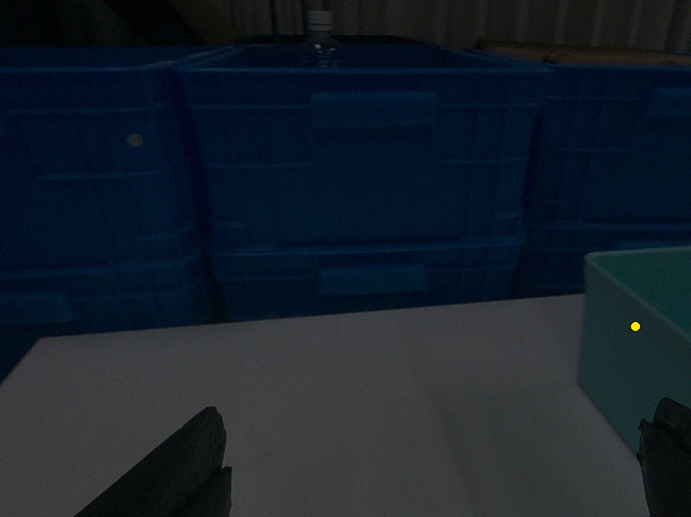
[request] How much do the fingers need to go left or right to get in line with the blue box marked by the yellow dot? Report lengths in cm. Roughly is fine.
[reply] 13 centimeters to the right.
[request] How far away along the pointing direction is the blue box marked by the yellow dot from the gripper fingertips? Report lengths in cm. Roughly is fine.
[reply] 18 centimeters from the fingertips.
